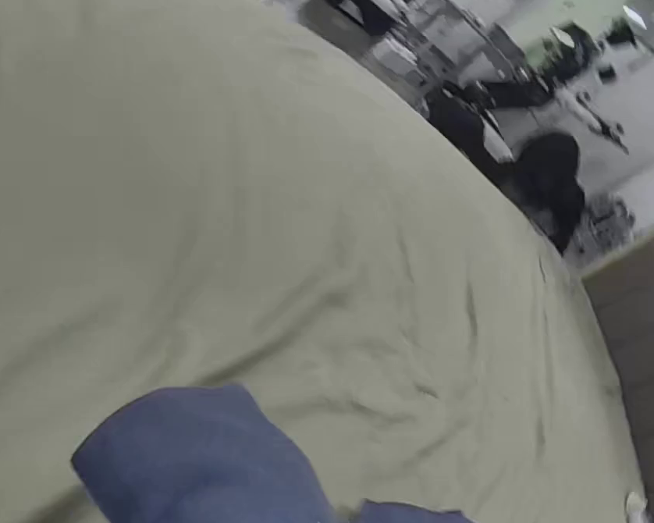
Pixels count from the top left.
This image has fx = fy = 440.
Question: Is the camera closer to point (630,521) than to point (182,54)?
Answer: No.

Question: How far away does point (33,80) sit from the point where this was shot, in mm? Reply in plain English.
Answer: From the viewpoint of this photo, point (33,80) is 342 mm away.

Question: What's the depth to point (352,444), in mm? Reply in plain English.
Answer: The camera's distance to point (352,444) comes out to 331 mm.

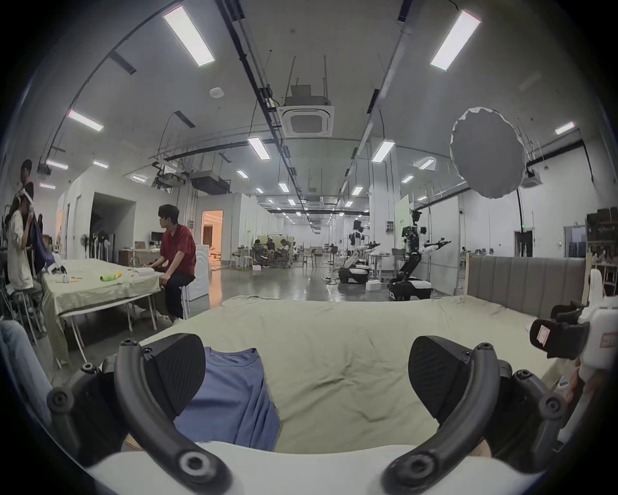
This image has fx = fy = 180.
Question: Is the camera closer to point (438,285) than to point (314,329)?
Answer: No.

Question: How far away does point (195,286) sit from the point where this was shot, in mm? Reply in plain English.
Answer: From the viewpoint of this photo, point (195,286) is 2424 mm away.

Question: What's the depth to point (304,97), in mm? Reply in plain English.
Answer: The camera's distance to point (304,97) comes out to 2652 mm.

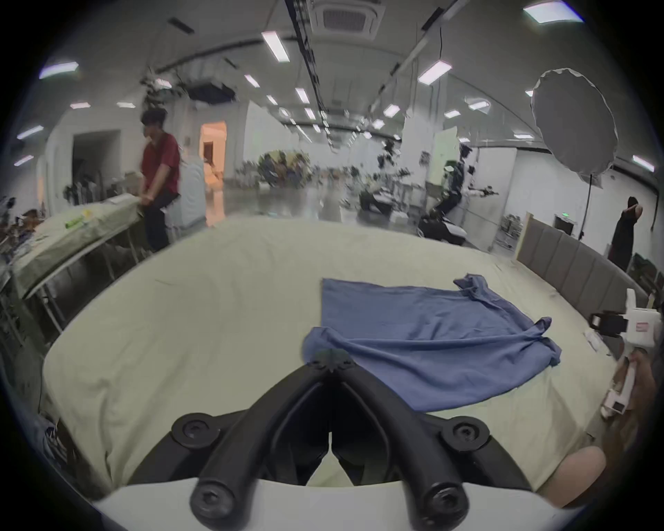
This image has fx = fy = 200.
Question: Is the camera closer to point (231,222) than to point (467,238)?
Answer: Yes.

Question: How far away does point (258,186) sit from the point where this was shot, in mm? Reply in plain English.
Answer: From the viewpoint of this photo, point (258,186) is 5511 mm away.

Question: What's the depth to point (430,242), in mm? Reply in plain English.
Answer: The camera's distance to point (430,242) comes out to 1008 mm.

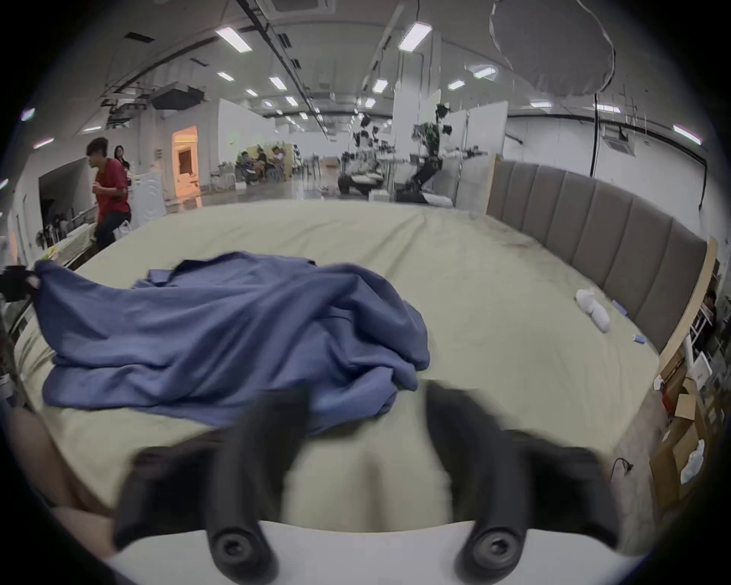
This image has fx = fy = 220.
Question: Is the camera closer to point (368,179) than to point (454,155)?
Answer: No.

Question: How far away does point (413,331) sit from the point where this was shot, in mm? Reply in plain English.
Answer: From the viewpoint of this photo, point (413,331) is 208 mm away.

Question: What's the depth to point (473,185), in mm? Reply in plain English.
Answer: The camera's distance to point (473,185) comes out to 2609 mm.

